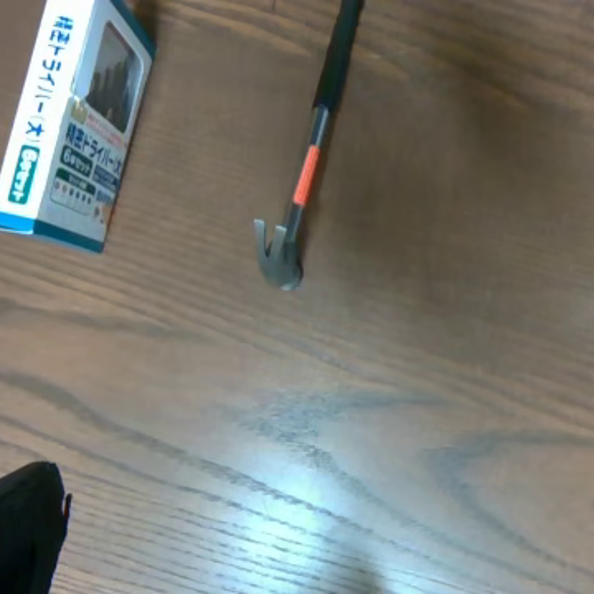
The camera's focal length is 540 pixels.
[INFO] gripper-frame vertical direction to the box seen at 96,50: up
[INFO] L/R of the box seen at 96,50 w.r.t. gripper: left
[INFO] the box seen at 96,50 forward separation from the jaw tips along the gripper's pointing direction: 21.9 cm
